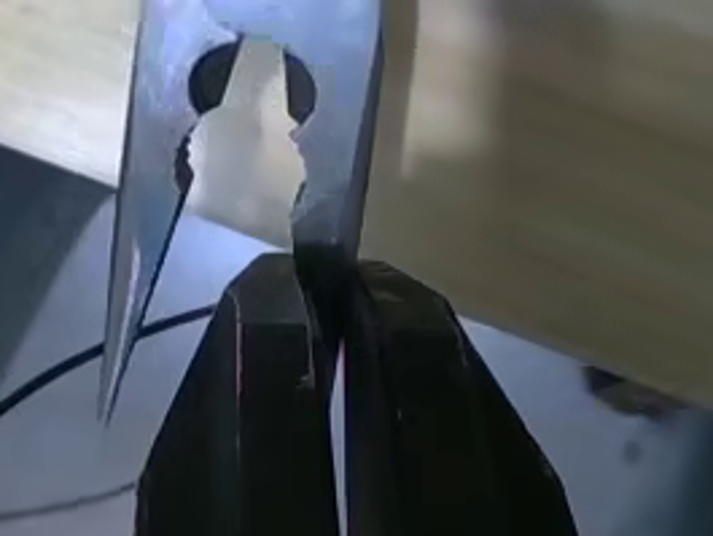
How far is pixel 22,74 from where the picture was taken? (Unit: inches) 6.3 inches
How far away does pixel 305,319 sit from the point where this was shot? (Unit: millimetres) 112 millimetres
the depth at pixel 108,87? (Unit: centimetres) 15.6 centimetres
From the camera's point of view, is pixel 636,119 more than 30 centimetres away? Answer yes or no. No
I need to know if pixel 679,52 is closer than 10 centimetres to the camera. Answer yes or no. No
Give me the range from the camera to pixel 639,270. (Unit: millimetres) 146 millimetres
